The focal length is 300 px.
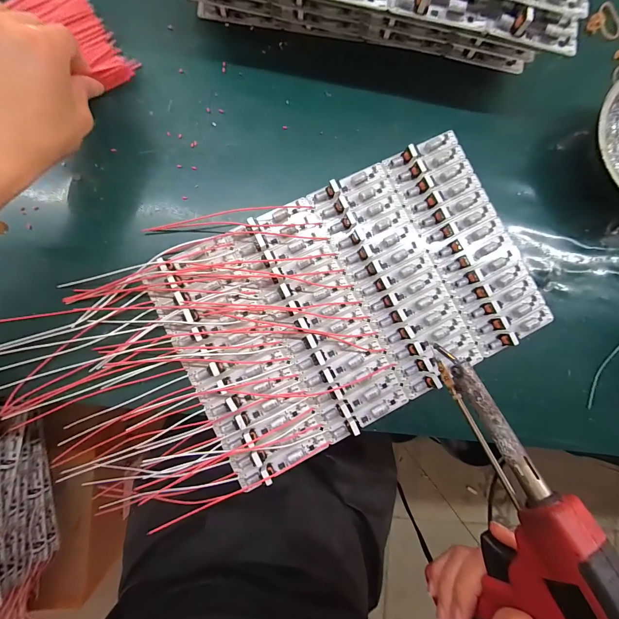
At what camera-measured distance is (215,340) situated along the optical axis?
24.3 cm

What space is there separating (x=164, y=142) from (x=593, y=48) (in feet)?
1.390

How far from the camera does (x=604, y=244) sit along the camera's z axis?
28.2 cm

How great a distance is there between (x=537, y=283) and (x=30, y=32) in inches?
15.73

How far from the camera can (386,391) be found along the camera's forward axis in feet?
0.822

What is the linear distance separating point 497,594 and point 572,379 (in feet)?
0.582

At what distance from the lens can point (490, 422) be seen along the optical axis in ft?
0.618

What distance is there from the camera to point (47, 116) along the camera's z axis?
0.193 metres

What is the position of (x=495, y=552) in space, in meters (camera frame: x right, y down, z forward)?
(0.121, 0.157, 0.196)

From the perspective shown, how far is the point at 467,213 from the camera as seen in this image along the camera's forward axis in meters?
0.267

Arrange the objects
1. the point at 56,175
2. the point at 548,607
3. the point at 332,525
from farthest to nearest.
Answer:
the point at 332,525, the point at 56,175, the point at 548,607

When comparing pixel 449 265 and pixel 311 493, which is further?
pixel 311 493

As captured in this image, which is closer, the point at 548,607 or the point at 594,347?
the point at 548,607

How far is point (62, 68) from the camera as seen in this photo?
0.635 ft

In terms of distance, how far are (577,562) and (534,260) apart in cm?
22.2

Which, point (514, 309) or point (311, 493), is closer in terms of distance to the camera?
point (514, 309)

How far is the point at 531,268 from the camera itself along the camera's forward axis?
0.891ft

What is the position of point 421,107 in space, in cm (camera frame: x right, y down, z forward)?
(10.1, -18.3, 27.5)

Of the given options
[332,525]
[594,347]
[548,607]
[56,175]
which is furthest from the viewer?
[332,525]

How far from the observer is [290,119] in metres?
0.265

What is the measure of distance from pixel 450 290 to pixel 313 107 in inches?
7.93

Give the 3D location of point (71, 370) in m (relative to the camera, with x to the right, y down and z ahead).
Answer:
(-0.184, 0.047, 0.234)

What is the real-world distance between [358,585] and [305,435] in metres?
0.224
